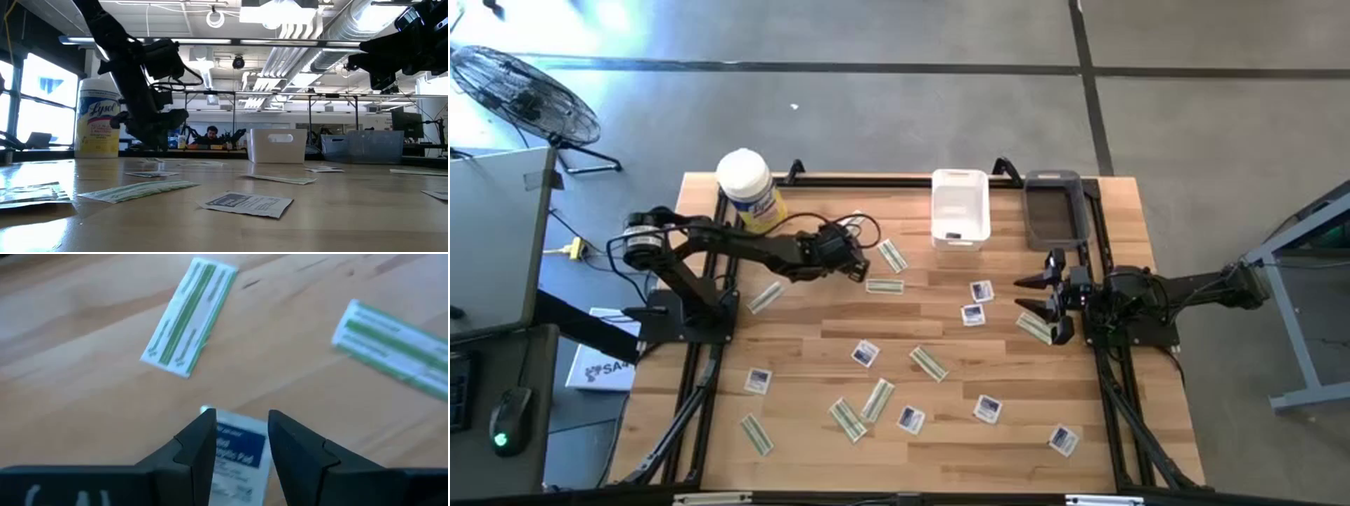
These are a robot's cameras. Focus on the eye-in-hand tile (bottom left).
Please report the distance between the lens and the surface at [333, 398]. 13.4 cm.
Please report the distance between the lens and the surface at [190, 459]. 6.0 cm.
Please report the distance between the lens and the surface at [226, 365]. 14.2 cm.
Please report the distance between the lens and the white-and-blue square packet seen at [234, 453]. 12.6 cm.
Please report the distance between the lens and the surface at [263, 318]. 15.1 cm.
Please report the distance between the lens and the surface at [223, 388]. 13.7 cm.
